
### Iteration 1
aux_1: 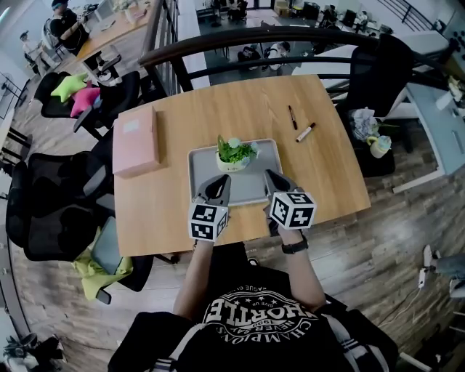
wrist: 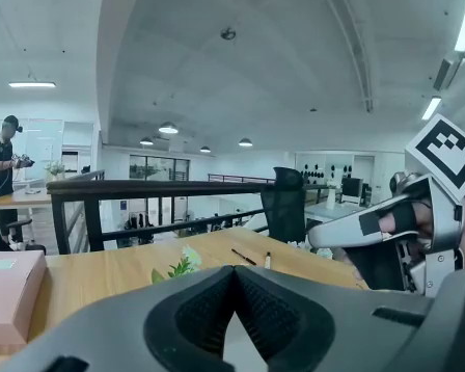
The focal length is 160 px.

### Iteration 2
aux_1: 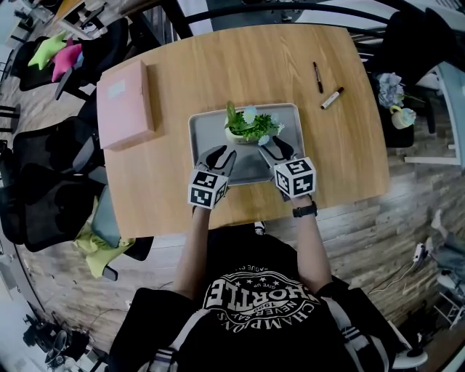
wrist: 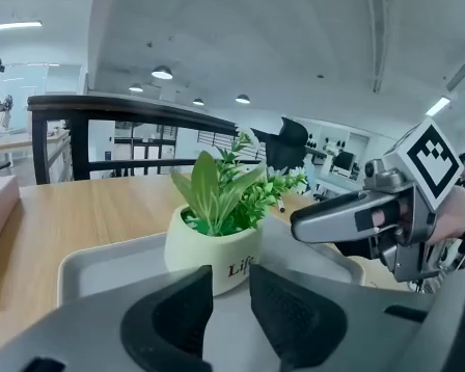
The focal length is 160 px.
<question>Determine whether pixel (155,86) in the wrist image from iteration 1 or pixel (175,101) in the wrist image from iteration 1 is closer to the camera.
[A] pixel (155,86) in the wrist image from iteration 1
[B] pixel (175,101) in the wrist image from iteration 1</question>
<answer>[A]</answer>
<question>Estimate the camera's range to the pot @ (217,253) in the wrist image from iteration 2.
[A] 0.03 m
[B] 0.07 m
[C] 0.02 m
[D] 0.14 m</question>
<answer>[D]</answer>
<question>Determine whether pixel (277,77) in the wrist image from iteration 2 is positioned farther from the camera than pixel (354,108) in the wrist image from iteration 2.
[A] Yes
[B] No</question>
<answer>[A]</answer>
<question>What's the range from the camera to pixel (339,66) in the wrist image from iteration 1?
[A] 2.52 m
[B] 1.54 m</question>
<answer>[A]</answer>
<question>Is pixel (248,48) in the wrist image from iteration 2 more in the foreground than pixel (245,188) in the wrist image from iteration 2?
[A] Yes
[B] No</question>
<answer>[B]</answer>
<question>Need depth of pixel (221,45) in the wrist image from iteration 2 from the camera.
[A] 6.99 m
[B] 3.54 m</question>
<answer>[B]</answer>
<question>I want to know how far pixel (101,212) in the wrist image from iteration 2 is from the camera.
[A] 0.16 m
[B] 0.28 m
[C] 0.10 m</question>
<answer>[B]</answer>
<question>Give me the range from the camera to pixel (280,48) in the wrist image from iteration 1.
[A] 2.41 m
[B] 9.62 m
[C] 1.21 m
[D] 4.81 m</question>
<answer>[A]</answer>
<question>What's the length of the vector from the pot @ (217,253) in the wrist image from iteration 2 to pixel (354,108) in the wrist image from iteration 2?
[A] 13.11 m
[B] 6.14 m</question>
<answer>[B]</answer>
